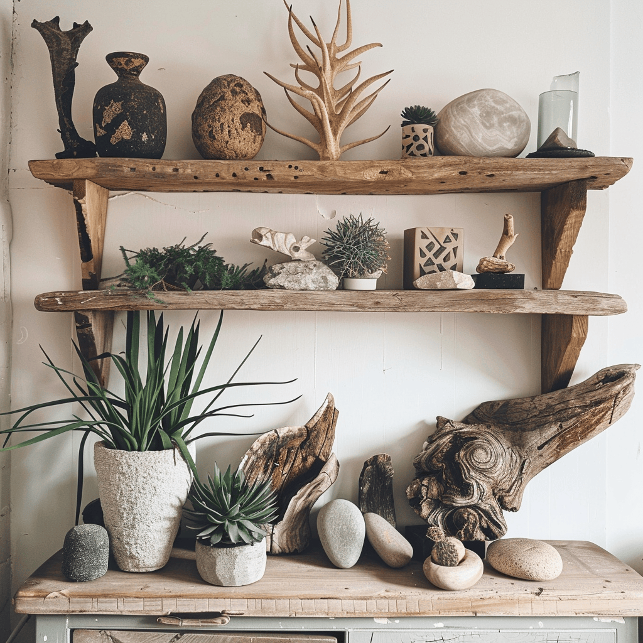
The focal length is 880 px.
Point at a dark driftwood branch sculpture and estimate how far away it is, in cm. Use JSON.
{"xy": [508, 451], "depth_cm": 155.2}
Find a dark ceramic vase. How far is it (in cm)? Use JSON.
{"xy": [130, 112], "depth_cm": 148.0}
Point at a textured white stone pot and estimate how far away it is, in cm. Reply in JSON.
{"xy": [141, 503], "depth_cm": 144.0}
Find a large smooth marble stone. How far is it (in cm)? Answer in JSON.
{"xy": [482, 125], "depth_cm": 151.4}
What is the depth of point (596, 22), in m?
1.614
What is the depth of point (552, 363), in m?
1.600
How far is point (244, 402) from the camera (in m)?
1.622
